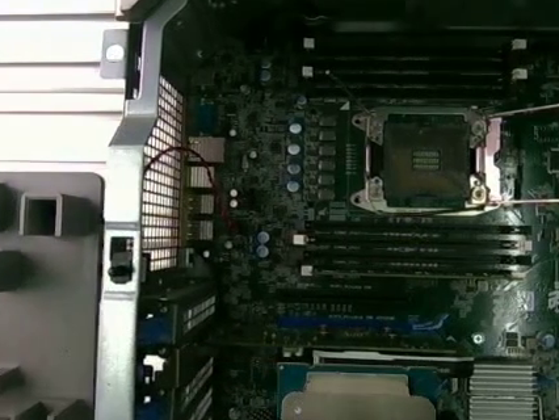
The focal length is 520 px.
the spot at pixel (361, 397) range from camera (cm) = 13.5
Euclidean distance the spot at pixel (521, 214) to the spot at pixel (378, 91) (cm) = 13.0
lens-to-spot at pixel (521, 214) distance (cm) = 35.3
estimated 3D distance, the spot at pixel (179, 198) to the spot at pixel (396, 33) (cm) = 19.0
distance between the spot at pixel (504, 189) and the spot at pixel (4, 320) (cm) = 37.7
